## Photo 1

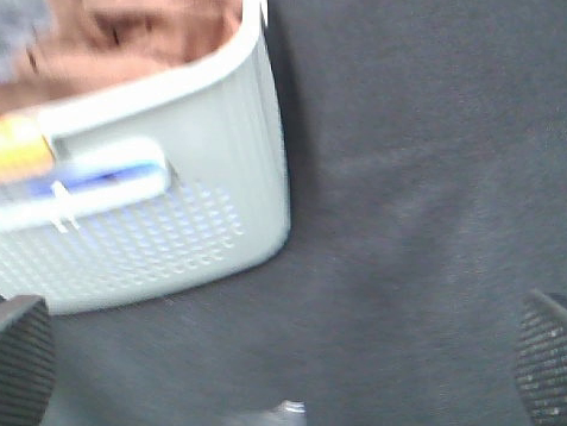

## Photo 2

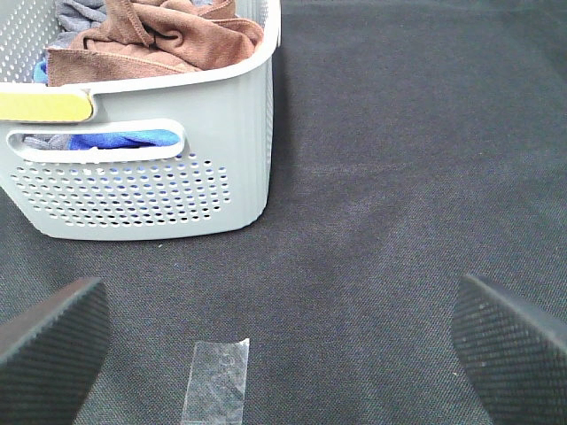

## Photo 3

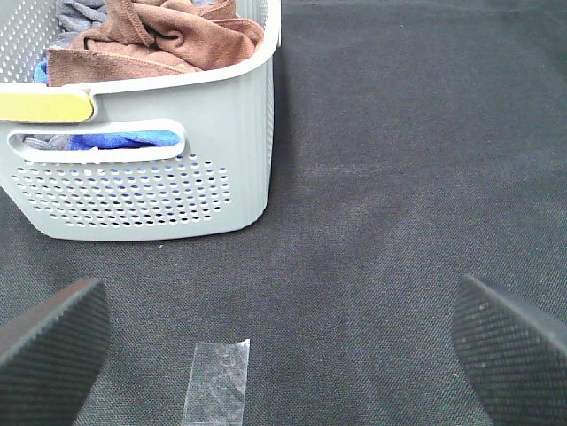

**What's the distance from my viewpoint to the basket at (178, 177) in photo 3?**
34.8 cm

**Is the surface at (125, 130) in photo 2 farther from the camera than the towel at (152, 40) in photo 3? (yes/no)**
no

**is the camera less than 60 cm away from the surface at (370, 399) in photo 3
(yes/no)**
yes

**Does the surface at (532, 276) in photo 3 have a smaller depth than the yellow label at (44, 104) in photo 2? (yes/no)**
no

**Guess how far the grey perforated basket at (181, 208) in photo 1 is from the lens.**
37.0 cm

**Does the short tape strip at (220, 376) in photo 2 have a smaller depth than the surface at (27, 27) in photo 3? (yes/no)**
yes

